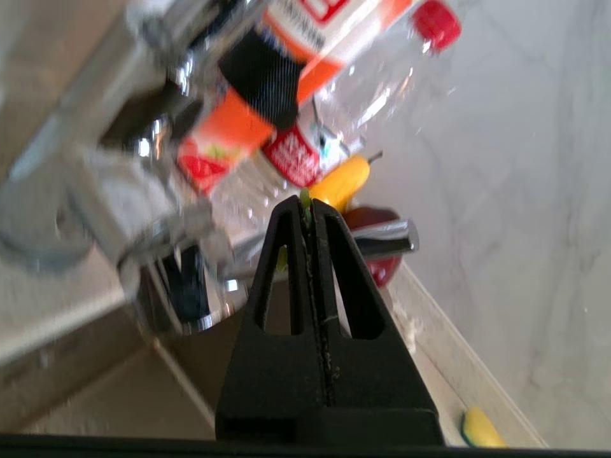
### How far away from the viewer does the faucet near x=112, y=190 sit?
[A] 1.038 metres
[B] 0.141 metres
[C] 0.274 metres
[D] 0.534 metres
[B] 0.141 metres

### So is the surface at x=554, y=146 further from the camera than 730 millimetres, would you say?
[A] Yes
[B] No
[B] No

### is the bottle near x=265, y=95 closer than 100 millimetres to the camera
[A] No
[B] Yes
[A] No

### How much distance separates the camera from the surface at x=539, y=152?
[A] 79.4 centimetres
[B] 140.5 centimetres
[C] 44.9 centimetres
[C] 44.9 centimetres

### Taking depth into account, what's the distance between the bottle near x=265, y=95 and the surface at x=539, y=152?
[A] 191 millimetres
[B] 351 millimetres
[B] 351 millimetres

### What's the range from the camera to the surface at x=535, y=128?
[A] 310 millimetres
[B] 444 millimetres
[B] 444 millimetres

